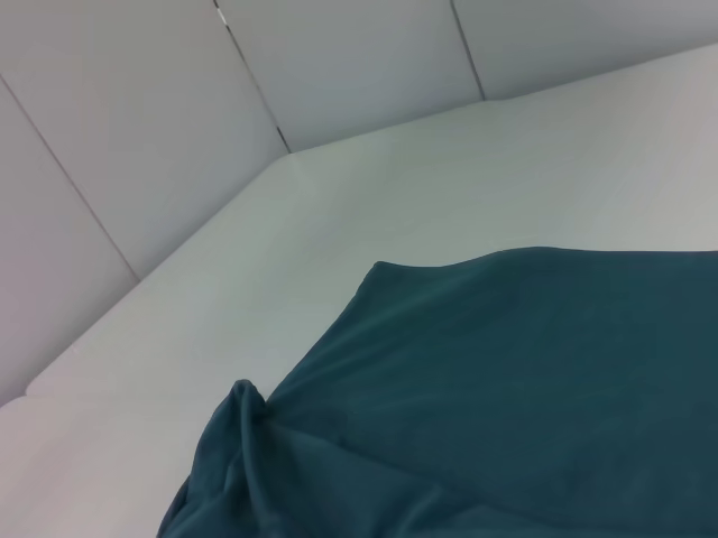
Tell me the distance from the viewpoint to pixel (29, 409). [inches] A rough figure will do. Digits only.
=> 29
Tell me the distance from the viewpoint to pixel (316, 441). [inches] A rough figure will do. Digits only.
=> 18
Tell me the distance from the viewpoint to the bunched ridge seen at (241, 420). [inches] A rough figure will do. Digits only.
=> 20
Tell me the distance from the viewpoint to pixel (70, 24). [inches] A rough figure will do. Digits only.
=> 35
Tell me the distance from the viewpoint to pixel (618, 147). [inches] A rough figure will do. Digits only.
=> 26
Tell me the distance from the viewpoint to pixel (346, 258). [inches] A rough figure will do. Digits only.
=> 28
